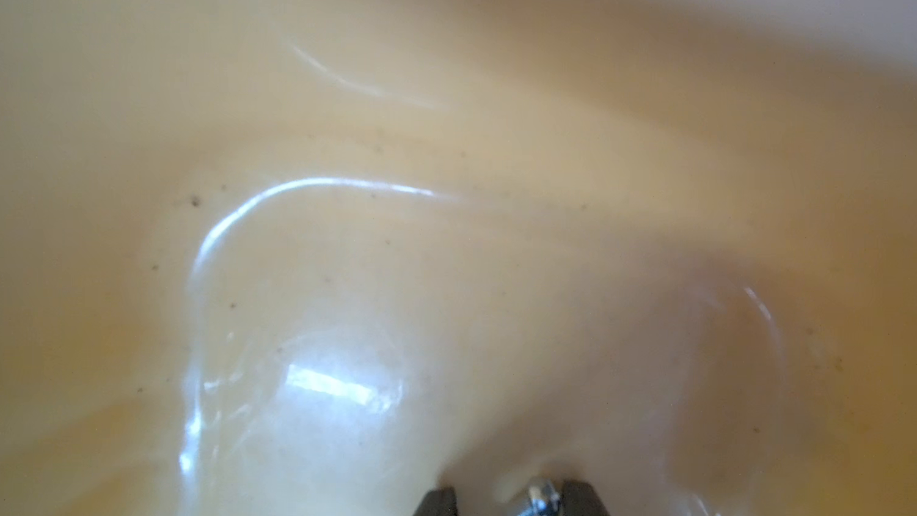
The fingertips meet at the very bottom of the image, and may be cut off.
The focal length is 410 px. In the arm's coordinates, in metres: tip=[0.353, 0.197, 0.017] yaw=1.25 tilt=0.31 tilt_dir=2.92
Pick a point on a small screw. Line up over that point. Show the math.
Small screw: pixel (534, 507)
Spot straight below the gripper: (508, 495)
Error right in the picture ≈ 0.006 m
Error up in the picture ≈ -0.002 m
Picture right, in the arm's axes = (cos(yaw), sin(yaw)) = (cos(1.25), sin(1.25)) = (0.315, 0.949)
Picture up, in the arm's axes = (-sin(yaw), cos(yaw)) = (-0.949, 0.315)
Move = error right · picture right + error up · picture up = 0.006 · (0.315, 0.949) + (-0.002) · (-0.949, 0.315) = (0.004, 0.005) m
Target = tip + move = (0.353, 0.197) + (0.004, 0.005) = (0.357, 0.202) m
Distance to move = √(0.004² + 0.005²) = 0.006 m
Already lined up (within 0.02 m)? 0.006 < 0.02, so yes
